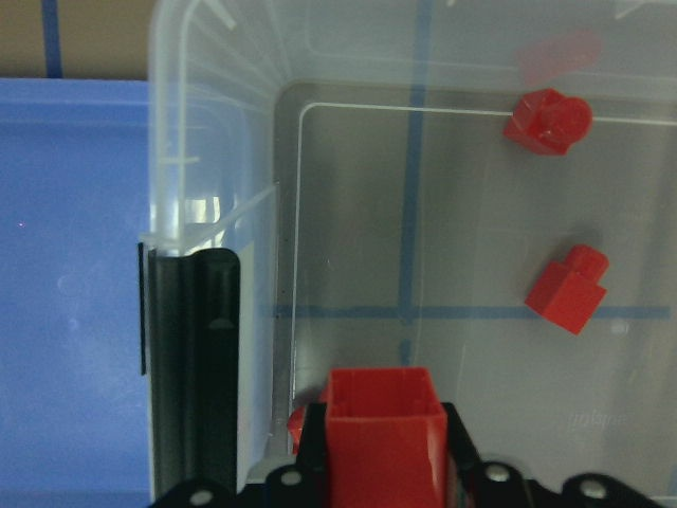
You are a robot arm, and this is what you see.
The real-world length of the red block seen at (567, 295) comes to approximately 5.6 cm.
